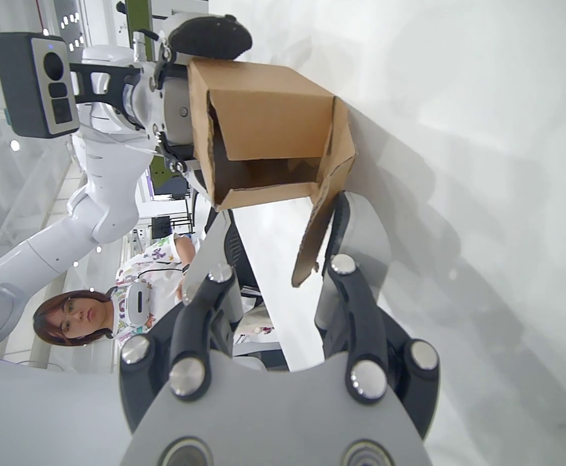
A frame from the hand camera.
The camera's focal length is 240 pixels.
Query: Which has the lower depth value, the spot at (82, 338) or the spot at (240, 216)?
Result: the spot at (240, 216)
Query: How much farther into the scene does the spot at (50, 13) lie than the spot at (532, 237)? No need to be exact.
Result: around 3.55 meters
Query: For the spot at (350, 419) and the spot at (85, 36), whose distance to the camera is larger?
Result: the spot at (85, 36)
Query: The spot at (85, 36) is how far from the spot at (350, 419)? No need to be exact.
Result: around 6.79 meters
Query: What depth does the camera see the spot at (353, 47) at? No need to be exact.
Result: around 0.12 meters
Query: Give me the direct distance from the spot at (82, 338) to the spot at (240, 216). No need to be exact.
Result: around 0.83 meters
